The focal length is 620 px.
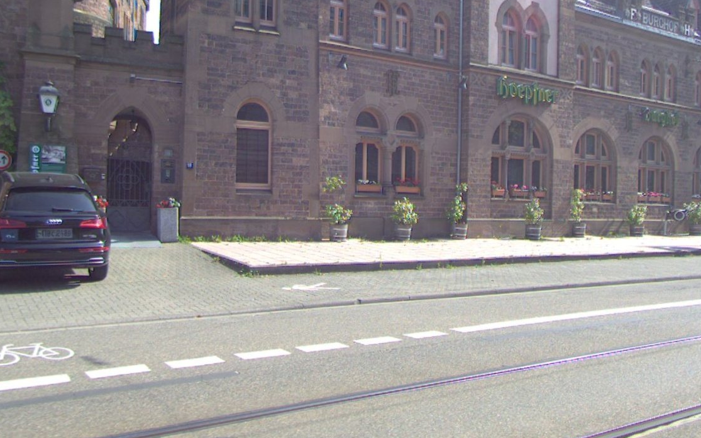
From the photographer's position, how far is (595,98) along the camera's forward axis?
23864 millimetres

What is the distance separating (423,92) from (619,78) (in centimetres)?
1017

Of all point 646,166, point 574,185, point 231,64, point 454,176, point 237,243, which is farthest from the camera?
point 646,166

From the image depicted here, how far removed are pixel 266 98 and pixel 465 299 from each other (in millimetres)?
8235

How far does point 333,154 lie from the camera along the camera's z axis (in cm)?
1724

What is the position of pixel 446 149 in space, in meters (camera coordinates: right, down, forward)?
(2.99, -2.09, 19.64)

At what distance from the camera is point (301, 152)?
16225 millimetres

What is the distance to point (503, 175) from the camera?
21313 mm

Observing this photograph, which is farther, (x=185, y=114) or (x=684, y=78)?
(x=684, y=78)

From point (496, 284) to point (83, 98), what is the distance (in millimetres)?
9949

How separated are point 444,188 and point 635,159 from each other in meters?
10.6

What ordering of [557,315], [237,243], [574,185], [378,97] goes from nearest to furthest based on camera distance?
[557,315] → [237,243] → [378,97] → [574,185]

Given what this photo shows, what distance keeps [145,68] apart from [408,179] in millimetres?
8356

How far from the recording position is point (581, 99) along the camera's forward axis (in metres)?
23.3

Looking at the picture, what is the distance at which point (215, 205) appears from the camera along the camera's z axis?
15.1 meters

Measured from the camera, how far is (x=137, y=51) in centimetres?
1451

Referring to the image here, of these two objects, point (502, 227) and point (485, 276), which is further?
point (502, 227)

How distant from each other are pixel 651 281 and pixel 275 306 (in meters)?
8.35

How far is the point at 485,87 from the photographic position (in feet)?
65.3

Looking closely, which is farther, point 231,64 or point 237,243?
point 231,64

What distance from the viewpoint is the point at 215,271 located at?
430 inches

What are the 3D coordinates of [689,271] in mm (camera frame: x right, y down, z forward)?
(7975, 1191, 15179)

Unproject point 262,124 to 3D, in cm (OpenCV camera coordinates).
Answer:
(-229, -236, 1588)
